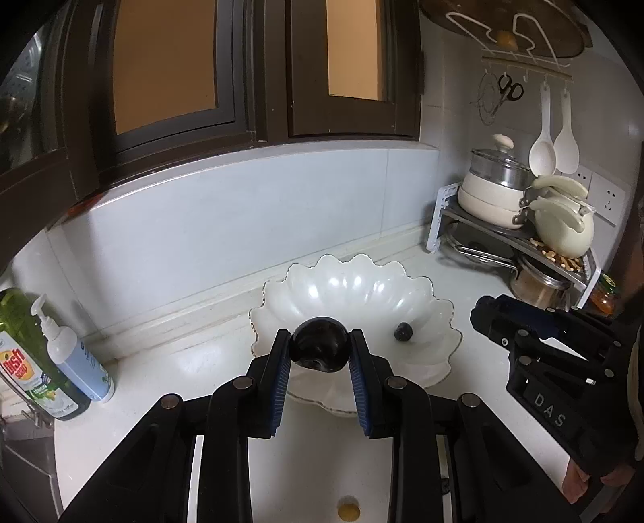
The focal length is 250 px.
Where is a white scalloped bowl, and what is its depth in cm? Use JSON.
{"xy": [354, 282], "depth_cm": 42.5}
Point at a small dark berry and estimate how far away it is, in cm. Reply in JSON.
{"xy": [403, 332], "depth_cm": 34.1}
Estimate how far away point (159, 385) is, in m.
0.286
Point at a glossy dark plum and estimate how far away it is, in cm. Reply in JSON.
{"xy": [320, 348], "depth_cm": 10.6}
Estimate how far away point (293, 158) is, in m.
0.339
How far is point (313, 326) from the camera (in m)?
0.114
